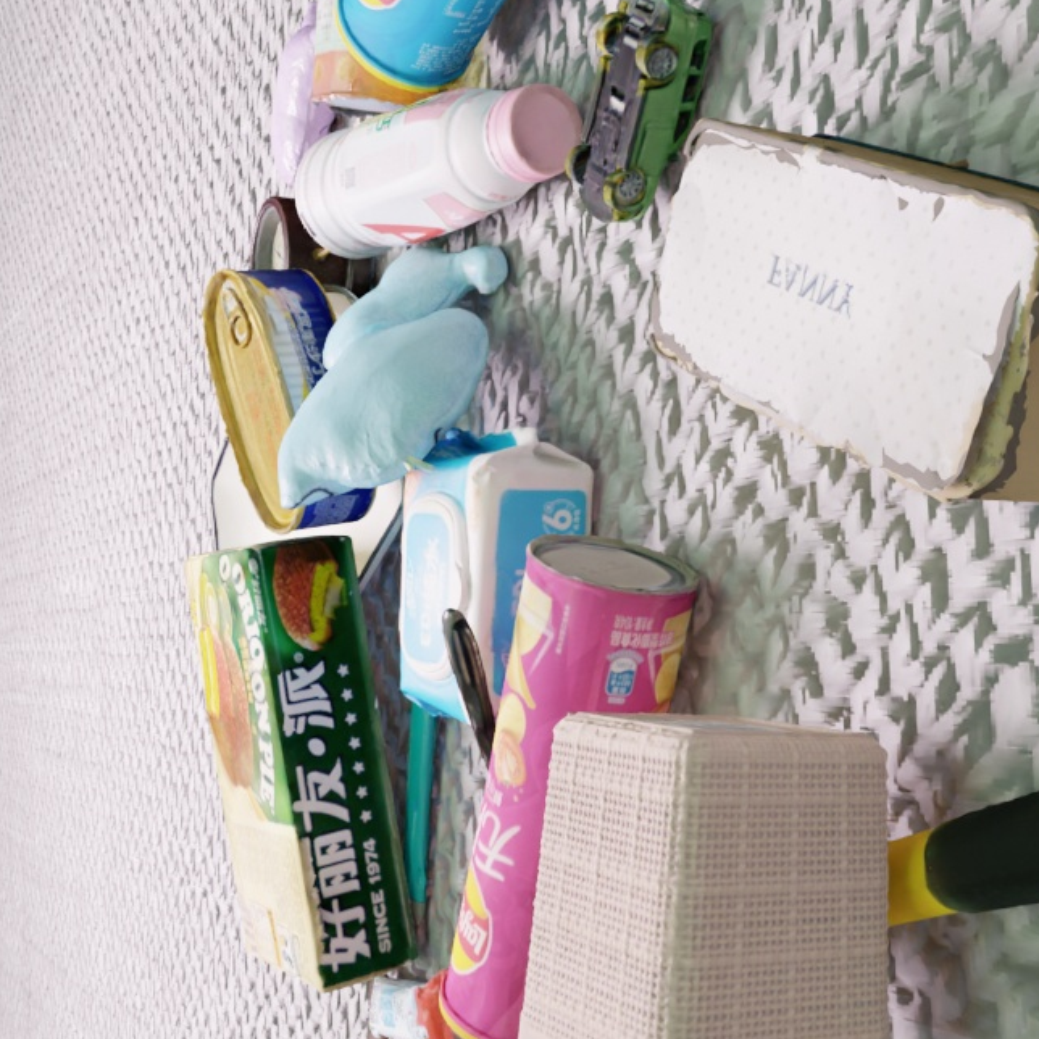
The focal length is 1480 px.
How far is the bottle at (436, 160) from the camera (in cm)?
72.2
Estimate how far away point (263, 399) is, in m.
0.768
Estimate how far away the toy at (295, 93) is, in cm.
90.8
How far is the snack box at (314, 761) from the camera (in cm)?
82.6
